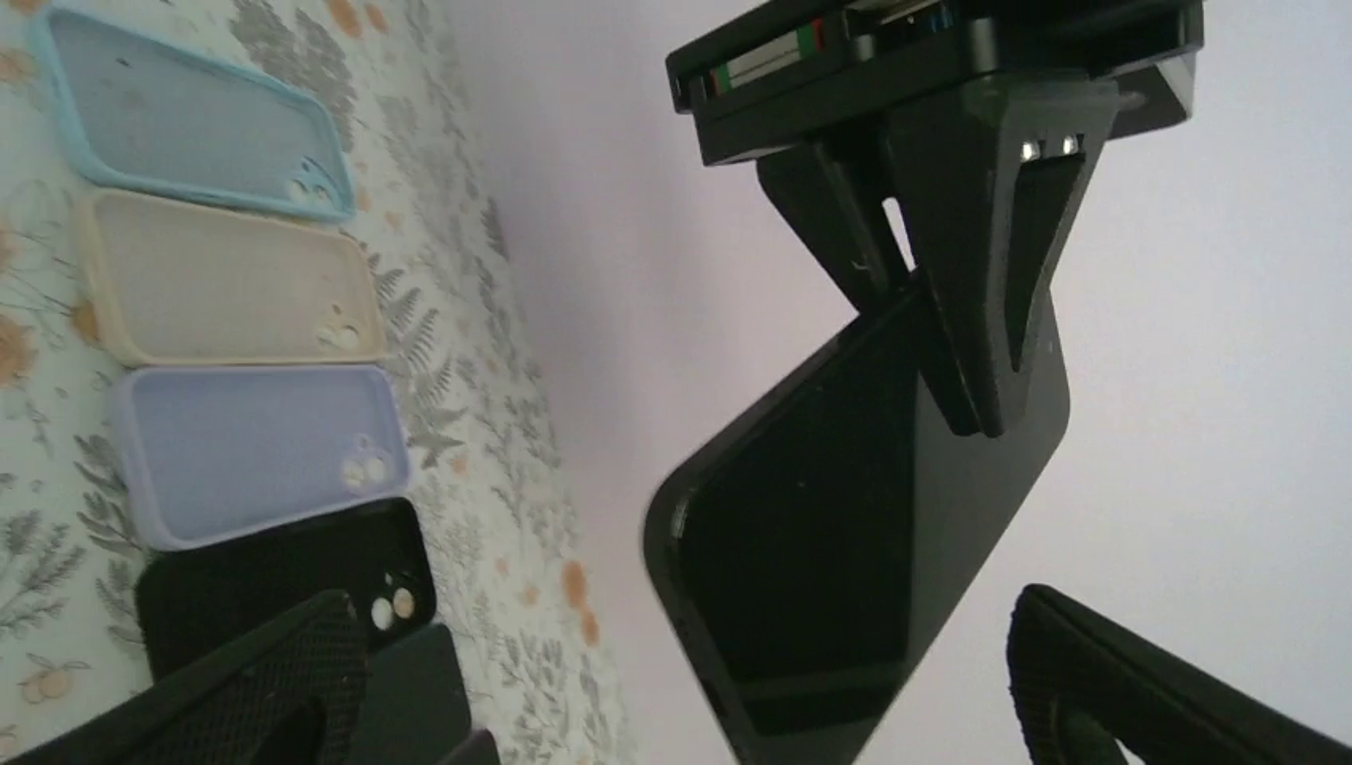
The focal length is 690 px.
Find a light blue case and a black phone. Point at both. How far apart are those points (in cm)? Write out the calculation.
Light blue case: pixel (185, 128), depth ≈ 33.0 cm
Black phone: pixel (415, 708), depth ≈ 36.5 cm
Offset across the image ≈ 31.5 cm
Depth offset = 36.5 - 33.0 = 3.5 cm
Straight-line distance = √(offset across the image² + depth offset²) = √(31.5² + 3.5²) = 31.7 cm
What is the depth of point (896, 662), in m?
0.134
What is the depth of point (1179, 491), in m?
0.463
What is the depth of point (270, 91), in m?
0.387
